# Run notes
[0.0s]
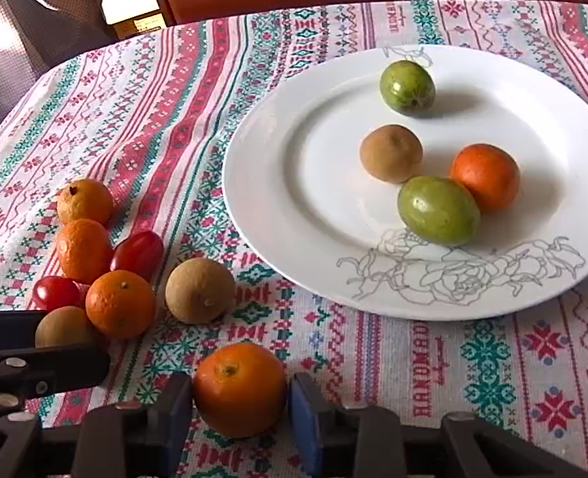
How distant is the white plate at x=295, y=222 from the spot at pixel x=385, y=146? 53mm
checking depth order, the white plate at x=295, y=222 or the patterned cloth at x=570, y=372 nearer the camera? The patterned cloth
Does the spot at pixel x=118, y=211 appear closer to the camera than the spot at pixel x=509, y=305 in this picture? Nope
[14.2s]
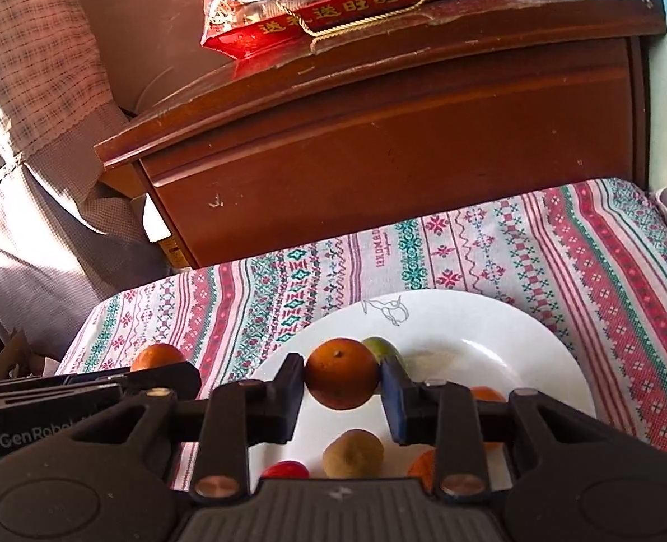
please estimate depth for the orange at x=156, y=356 175mm
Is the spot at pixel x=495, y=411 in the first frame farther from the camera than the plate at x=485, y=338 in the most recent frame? Nope
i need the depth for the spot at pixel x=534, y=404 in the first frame 148mm
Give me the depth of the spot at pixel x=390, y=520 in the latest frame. 49mm
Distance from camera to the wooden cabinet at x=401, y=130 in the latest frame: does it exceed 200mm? Yep
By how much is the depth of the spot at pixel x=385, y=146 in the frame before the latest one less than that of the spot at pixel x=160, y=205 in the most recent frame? 173mm
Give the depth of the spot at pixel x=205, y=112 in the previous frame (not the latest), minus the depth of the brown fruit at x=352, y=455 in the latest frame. 125mm
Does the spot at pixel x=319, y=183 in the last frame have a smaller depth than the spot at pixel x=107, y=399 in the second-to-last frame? Nope
